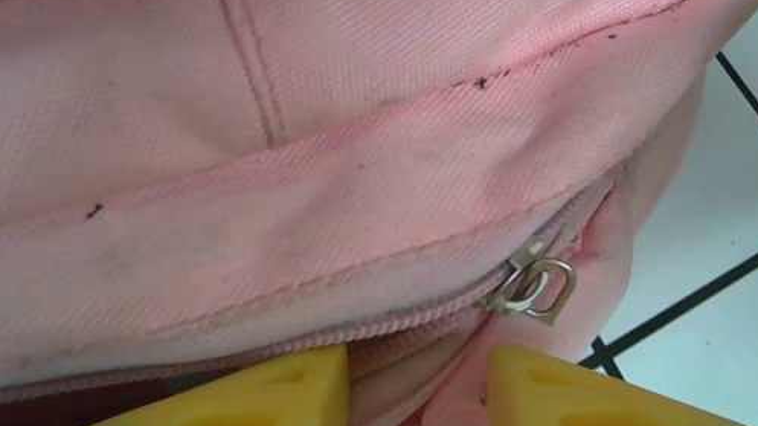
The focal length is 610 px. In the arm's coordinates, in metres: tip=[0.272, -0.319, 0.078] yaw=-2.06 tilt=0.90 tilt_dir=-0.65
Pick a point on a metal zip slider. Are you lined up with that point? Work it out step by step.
Metal zip slider: pixel (526, 286)
Where the gripper would land if lowered vertically: (410, 376)
Error right in the image ≈ 0.018 m
Error up in the image ≈ 0.014 m
Image right, in the arm's axes = (cos(yaw), sin(yaw)) = (cos(-2.06), sin(-2.06)) = (-0.470, -0.883)
Image up, in the arm's axes = (-sin(yaw), cos(yaw)) = (0.883, -0.470)
Move = error right × image right + error up × image up = 0.018 × (-0.470, -0.883) + 0.014 × (0.883, -0.470) = (0.004, -0.022) m
Target = tip + move = (0.272, -0.319) + (0.004, -0.022) = (0.276, -0.341) m
Length of the move = √(0.004² + (-0.022)²) = 0.022 m
Lined up (within 0.02 m)? 0.022 ≥ 0.02, so no
